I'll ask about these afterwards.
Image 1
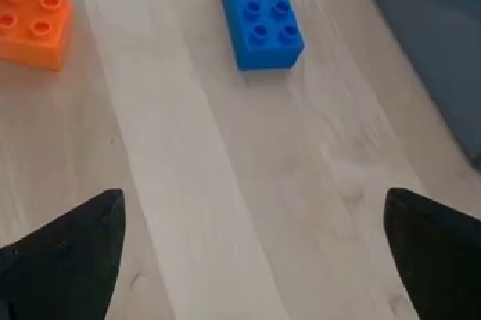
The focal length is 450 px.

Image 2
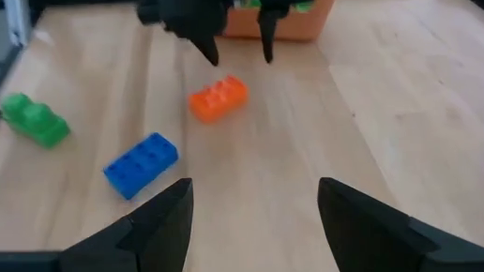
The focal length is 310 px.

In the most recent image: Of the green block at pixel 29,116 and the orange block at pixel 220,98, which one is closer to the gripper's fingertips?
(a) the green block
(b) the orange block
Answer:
b
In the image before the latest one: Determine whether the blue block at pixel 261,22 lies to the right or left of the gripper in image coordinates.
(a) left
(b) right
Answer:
b
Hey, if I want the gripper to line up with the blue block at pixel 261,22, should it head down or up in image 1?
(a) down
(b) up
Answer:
b
